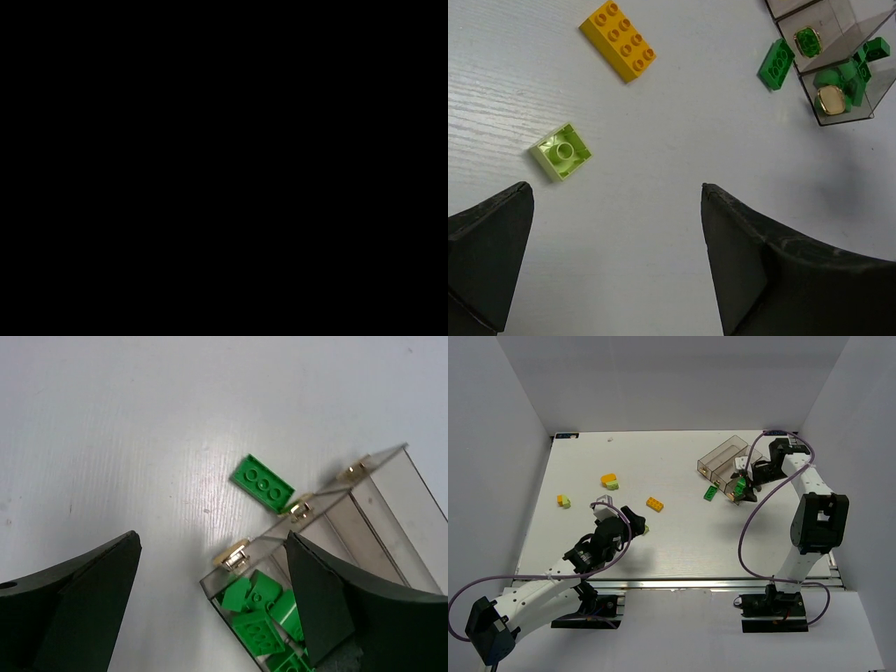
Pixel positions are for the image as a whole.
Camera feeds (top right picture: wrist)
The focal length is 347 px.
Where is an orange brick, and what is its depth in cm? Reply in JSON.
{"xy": [620, 39], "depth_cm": 29.0}
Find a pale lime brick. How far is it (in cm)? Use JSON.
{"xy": [561, 151], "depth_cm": 25.8}
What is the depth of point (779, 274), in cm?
7.2
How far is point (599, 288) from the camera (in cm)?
27.5
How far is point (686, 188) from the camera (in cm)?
33.4
